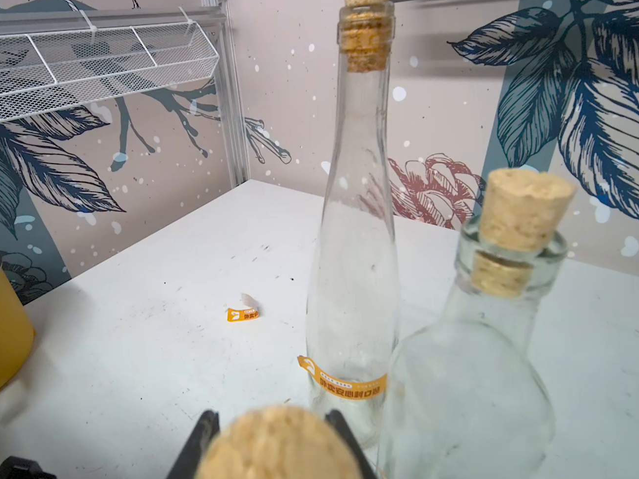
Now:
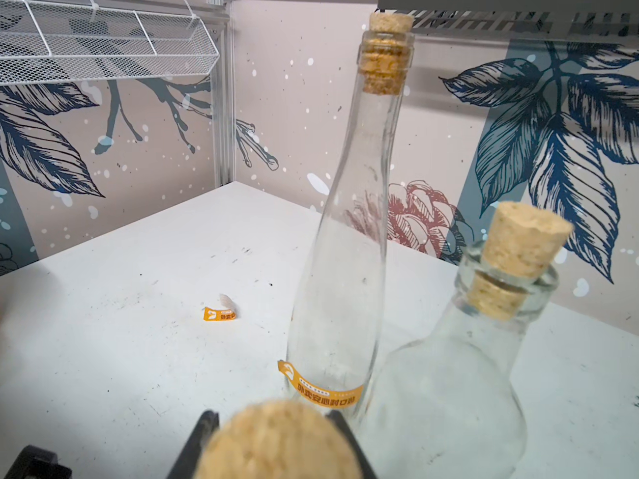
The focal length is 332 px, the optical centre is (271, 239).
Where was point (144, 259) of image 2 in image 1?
[167, 267]
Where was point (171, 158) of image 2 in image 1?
[185, 165]
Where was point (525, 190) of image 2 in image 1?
[555, 149]
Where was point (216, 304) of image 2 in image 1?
[239, 305]
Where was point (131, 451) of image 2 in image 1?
[167, 455]
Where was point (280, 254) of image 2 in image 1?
[299, 247]
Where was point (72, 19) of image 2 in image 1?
[74, 44]
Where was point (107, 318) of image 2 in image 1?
[136, 328]
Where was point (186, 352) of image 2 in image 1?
[212, 354]
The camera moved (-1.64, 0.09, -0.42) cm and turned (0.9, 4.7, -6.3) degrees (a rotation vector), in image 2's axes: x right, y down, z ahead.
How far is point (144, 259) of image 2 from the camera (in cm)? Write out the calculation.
Match in image 1: (167, 267)
Lens distortion: small
Without the rotation = (167, 267) rotated by (-0.9, -4.7, 6.3) degrees = (133, 260)
Parallax in x = 133 - 144 = -11 px
Pixels from centre = 133 - 271 = -138 px
Depth = (focal length × move right - pixels from centre × move ahead) / parallax = (332 × (-1.64) - (-138) × (-0.42)) / (-11) = (-544.48 - 57.96) / (-11) = -602.44 / (-11) = 54.8 cm
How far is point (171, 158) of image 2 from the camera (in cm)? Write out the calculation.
Match in image 1: (185, 165)
Lens distortion: small
Without the rotation = (185, 165) rotated by (-0.9, -4.7, 6.3) degrees = (164, 158)
Parallax in x = 164 - 171 = -7 px, too small to triangulate
Estimated depth ≈ 76.4 cm
